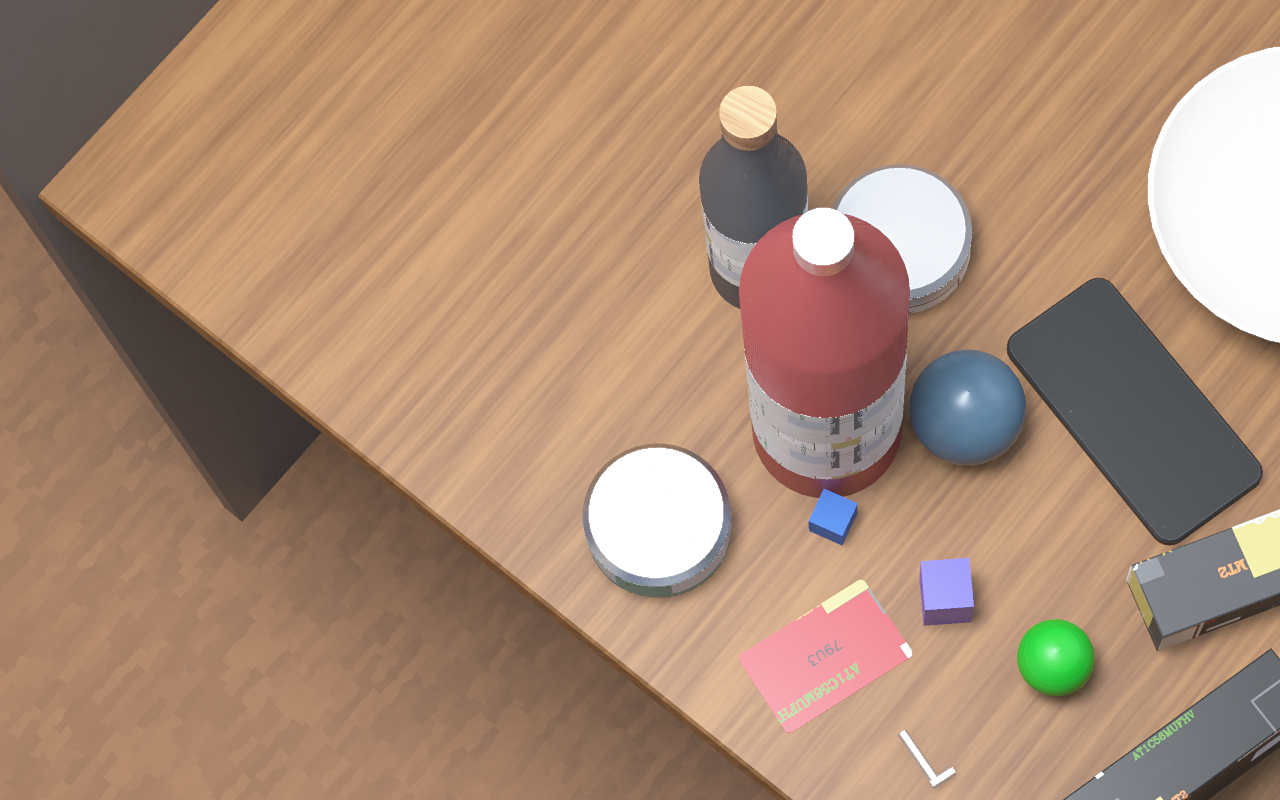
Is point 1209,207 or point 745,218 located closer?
point 745,218

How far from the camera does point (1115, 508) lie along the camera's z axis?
1784mm

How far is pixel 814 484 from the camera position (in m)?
1.772

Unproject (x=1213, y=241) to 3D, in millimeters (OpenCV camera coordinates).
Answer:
(339, -94, 1824)

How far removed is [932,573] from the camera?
1741 millimetres

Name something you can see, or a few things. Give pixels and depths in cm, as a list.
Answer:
- block (946, 591): 173.8 cm
- ball (1055, 657): 171.6 cm

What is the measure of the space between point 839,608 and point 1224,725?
24.1cm

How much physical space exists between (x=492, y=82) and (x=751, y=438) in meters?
0.279

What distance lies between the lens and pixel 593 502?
1769 mm

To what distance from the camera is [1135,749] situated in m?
1.647

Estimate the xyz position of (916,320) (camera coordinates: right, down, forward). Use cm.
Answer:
(16.4, -4.7, 182.8)

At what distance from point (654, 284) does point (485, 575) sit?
73.3 cm

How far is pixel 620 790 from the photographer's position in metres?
2.471

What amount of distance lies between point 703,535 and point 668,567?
1.07 inches

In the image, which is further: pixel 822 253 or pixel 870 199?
pixel 870 199

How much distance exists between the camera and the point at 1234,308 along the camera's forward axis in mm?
1791

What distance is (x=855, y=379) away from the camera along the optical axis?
159.7cm
